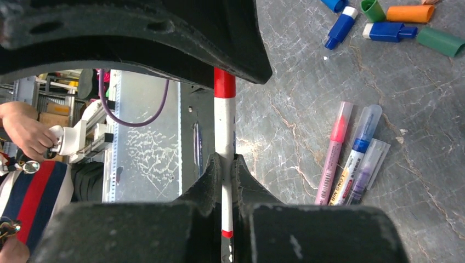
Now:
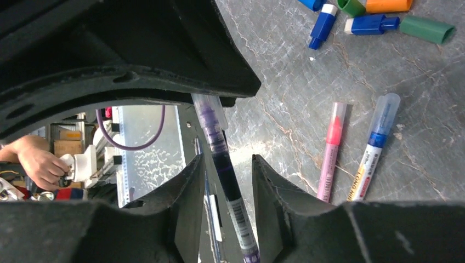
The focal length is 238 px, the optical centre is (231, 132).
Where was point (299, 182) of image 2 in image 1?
[296, 175]
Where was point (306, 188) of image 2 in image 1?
[301, 183]
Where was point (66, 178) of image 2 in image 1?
[52, 150]
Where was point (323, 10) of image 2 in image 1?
[344, 12]
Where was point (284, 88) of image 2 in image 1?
[293, 83]
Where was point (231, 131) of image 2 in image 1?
[234, 120]
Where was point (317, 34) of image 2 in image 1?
[335, 34]
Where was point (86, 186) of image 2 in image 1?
[71, 160]
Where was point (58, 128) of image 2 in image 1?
[46, 100]
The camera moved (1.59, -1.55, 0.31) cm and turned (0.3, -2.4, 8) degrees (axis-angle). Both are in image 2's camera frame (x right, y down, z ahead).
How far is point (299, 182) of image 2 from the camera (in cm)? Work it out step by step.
In image 1: (296, 175)
Lens distortion: small
Corrected for the turn = (296, 175) rotated by (-0.3, 2.4, -8) degrees = (312, 167)
Shift in y = 167 - 182 = -15 px
Pixels from centre = 167 - 132 = 35 px
Depth = (focal length × move down - pixels from centre × move ahead) / shift = (238 × (-1.55) - 35 × 0.31) / (-15) = (-368.9 - 10.85) / (-15) = -379.75 / (-15) = 25.3 cm
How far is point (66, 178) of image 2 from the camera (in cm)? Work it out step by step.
In image 1: (52, 150)
Lens distortion: small
Corrected for the turn = (52, 150) rotated by (-0.3, 2.4, -8) degrees = (71, 174)
Shift in x = 71 - 66 = 5 px, too small to triangulate
Depth ≈ 88.9 cm
